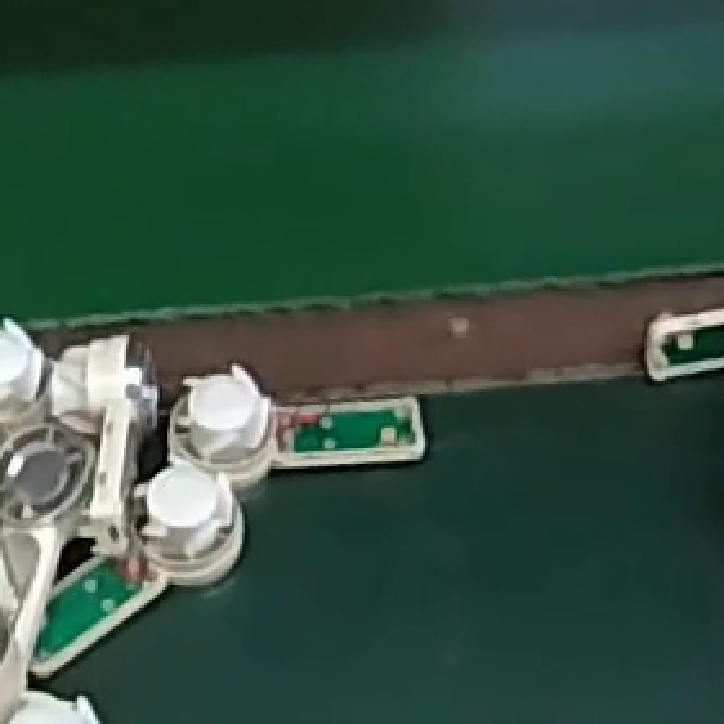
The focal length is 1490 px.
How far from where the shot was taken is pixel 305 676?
0.54 metres

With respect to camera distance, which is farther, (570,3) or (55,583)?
(570,3)

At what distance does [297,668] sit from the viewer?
537 mm

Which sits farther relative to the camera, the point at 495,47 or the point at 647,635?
the point at 495,47

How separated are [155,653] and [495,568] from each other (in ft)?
0.42

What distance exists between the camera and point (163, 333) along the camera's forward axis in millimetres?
594

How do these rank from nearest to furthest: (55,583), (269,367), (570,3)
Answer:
(55,583) → (269,367) → (570,3)

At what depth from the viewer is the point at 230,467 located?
0.54 m

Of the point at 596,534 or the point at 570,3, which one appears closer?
the point at 596,534

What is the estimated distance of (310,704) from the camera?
533mm

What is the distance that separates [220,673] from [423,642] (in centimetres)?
7.5

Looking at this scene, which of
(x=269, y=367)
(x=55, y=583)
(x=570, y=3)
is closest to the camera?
(x=55, y=583)

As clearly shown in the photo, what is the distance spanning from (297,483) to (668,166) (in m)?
0.50

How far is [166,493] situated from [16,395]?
0.07 metres

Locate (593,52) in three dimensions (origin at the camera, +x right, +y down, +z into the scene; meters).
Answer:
(0.140, -0.188, 0.943)

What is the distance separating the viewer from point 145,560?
0.51 m

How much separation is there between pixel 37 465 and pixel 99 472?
27 mm

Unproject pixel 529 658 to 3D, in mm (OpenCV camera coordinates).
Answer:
(59, 105, 527)

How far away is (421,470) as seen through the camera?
21.68 inches

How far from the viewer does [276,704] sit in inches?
21.01

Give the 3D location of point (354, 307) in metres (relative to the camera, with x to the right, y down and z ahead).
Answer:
(-0.004, -0.022, 0.613)

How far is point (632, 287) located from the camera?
636mm

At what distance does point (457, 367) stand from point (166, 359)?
116mm
